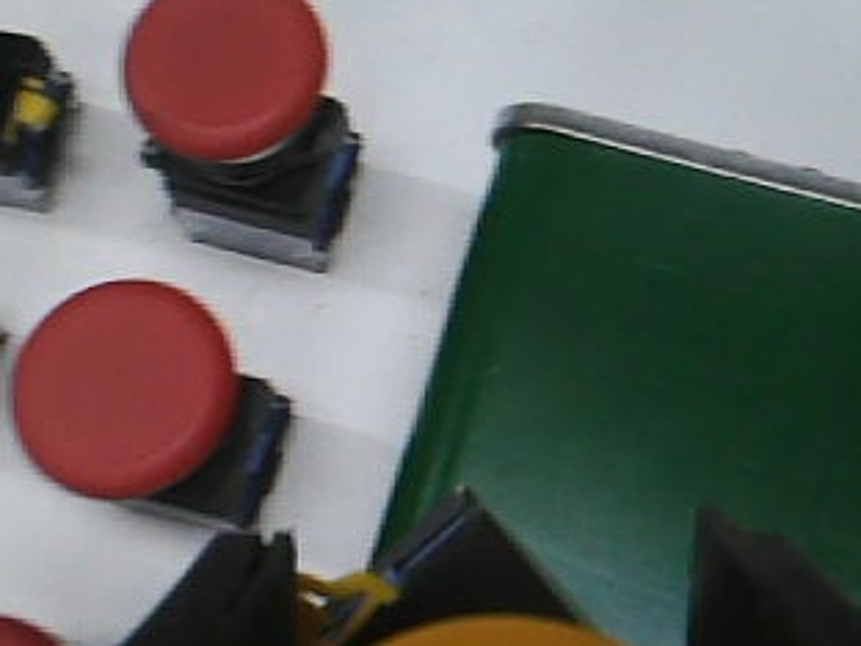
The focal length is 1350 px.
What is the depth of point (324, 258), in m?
0.30
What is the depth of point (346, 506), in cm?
29.5
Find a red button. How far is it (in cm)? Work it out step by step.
Pixel: (224, 56)
Edges: (125, 63), (327, 63)
Size in the image = 327 - 125 = 202 px
True size ≈ 3.6 cm
Distance from the camera = focal length · true size / size in the image = 1350 · 3.6 / 202 = 24.1 cm
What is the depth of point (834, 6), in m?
0.33
